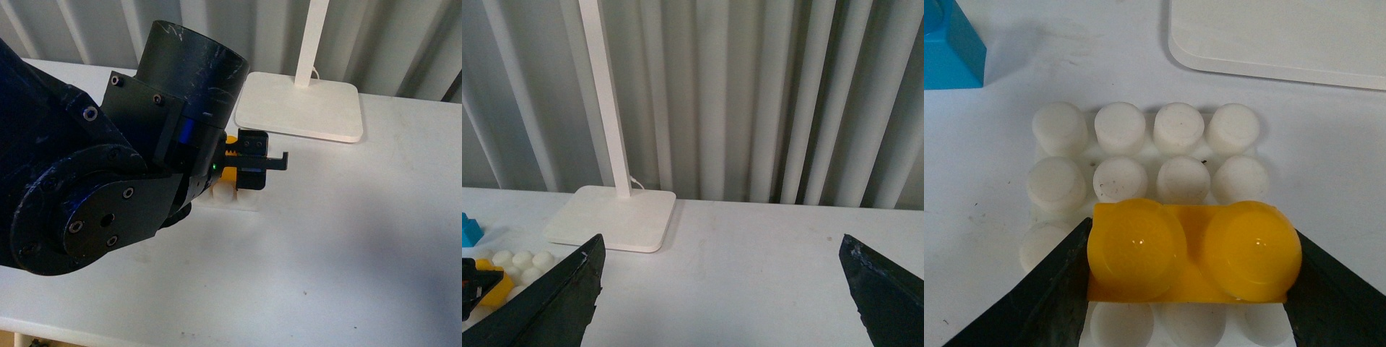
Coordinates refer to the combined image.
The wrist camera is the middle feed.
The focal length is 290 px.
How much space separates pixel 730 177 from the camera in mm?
602

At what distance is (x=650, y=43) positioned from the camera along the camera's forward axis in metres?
0.477

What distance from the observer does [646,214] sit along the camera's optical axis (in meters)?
0.503

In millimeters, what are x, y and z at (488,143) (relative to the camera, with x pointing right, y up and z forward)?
(-421, 67, 585)

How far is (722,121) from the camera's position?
1.718 feet

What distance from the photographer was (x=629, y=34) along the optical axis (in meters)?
0.490

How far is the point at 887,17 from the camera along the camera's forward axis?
0.408 m

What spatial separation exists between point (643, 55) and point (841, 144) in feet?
1.288

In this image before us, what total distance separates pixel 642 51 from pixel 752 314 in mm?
448

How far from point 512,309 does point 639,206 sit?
0.462 meters

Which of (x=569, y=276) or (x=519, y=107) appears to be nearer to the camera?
(x=569, y=276)

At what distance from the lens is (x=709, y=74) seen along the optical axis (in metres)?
0.492

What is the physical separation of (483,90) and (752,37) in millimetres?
520

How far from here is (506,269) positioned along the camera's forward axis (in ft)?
1.247

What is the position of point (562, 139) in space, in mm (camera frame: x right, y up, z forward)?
(-277, 80, 606)

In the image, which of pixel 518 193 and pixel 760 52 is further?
pixel 518 193

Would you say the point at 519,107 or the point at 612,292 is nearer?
the point at 612,292
